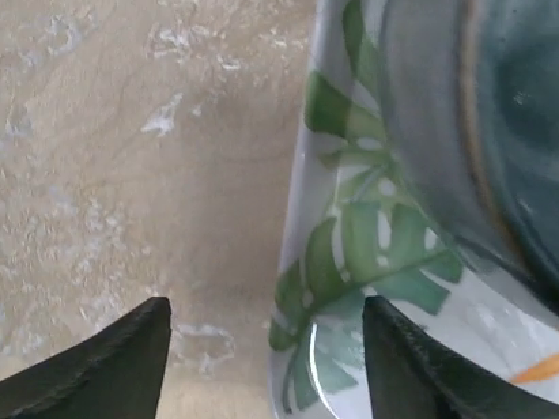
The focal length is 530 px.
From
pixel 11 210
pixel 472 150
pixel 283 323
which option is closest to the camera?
pixel 472 150

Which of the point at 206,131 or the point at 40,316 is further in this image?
the point at 40,316

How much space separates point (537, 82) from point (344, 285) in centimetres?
7.5

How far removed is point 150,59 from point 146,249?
0.189 feet

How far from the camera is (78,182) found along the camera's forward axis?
0.543 ft

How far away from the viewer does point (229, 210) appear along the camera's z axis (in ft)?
0.524

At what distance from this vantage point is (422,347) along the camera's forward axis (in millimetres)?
102

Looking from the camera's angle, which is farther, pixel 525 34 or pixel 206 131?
pixel 206 131

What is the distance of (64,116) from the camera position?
0.161m

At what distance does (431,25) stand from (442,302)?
0.337 ft

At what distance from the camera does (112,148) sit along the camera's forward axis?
0.161 meters

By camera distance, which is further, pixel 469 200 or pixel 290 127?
pixel 290 127

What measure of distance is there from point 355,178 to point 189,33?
6.2 cm

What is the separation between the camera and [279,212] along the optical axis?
15.7 cm

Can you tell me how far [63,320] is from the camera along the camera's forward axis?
0.583 ft

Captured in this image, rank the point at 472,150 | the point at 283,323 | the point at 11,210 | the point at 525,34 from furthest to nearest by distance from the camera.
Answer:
the point at 11,210, the point at 283,323, the point at 525,34, the point at 472,150

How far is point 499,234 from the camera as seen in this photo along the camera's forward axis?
6.1 centimetres

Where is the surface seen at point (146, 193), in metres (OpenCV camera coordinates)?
(-0.041, -0.005, 0.163)

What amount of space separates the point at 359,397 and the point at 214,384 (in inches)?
1.89

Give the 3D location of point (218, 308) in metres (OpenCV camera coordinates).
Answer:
(-0.019, 0.031, 0.167)

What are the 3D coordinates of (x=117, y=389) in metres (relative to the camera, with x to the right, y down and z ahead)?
(-0.031, 0.035, 0.102)

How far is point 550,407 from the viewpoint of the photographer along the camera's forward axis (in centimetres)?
7.3

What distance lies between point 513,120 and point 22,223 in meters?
0.150
